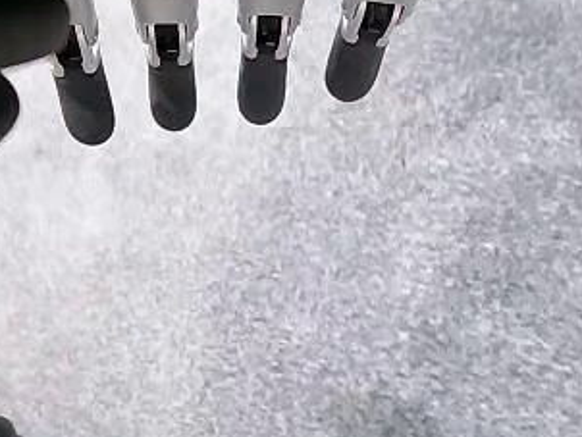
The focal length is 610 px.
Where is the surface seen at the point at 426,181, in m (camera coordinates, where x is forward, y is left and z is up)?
(0.646, -0.137, 0.035)

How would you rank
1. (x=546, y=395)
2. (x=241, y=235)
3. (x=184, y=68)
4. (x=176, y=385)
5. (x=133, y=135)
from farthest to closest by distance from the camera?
(x=133, y=135)
(x=241, y=235)
(x=176, y=385)
(x=546, y=395)
(x=184, y=68)

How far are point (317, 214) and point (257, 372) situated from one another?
0.178 m

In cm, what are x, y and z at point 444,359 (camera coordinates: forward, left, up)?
(57.1, -13.8, -13.1)

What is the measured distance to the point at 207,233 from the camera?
0.667 meters

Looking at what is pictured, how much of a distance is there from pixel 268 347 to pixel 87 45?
0.479 m

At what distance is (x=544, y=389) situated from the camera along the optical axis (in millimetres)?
548

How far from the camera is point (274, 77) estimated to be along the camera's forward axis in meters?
0.188

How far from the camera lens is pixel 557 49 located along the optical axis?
26.92 inches

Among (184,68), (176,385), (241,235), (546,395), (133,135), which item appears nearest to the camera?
(184,68)

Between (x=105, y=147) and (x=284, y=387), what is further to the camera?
(x=105, y=147)

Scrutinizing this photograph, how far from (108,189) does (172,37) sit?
0.596 m

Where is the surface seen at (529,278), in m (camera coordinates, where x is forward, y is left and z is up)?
(0.589, -0.215, -0.057)

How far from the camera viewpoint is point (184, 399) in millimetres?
596

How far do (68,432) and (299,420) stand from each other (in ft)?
0.814

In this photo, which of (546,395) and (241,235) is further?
(241,235)

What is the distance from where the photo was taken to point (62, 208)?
723 mm

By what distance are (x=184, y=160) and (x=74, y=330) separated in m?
0.236

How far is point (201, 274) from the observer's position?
0.649m

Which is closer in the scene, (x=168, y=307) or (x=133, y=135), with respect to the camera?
(x=168, y=307)

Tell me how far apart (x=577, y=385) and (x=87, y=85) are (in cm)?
51.5

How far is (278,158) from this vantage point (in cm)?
69.0

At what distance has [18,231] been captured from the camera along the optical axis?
2.375 ft
